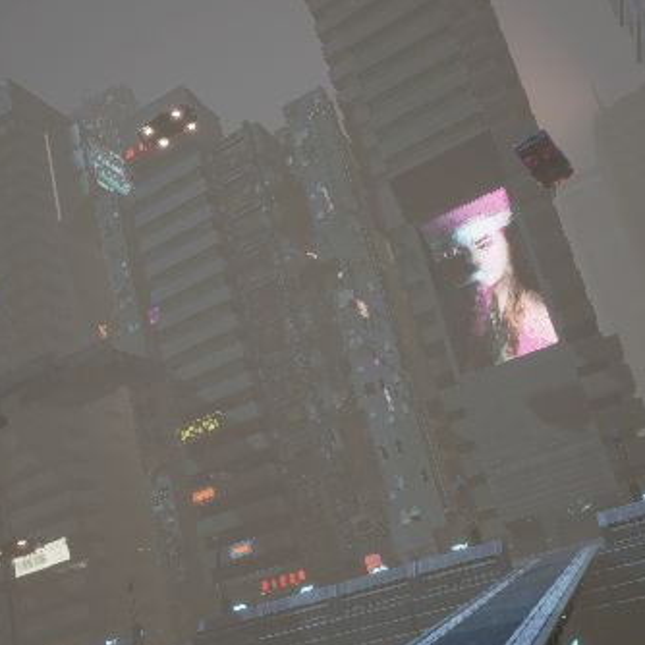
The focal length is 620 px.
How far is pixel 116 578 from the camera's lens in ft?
221

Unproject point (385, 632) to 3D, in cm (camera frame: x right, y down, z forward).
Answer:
(401, 1993, 3703)

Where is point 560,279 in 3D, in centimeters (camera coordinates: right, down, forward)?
(2035, -351, 5180)

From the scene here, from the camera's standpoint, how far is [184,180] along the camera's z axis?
223ft

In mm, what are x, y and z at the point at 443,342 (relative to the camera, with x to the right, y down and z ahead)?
(11094, 2047, 55658)

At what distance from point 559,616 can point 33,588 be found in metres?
69.0

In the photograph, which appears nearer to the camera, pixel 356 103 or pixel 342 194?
pixel 342 194

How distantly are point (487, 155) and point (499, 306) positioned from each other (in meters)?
22.0

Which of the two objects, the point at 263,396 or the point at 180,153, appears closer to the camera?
the point at 263,396

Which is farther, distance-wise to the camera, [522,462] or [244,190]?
[244,190]

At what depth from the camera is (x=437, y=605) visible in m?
36.0

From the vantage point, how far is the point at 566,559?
32765 mm

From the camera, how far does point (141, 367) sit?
6076 cm

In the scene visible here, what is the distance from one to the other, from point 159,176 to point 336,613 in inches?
1924

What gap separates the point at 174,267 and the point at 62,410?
18.7 metres

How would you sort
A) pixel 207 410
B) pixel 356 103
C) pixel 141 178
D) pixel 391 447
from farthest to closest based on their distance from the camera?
pixel 141 178 → pixel 356 103 → pixel 207 410 → pixel 391 447

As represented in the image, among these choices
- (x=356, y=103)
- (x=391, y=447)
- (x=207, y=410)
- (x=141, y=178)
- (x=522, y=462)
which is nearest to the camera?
(x=522, y=462)

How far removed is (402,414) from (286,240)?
21645 mm

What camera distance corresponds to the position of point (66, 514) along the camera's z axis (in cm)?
6872

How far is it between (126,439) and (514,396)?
51.1 m

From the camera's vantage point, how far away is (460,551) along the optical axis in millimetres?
37217

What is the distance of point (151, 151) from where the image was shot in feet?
231

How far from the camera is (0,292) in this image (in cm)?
7625
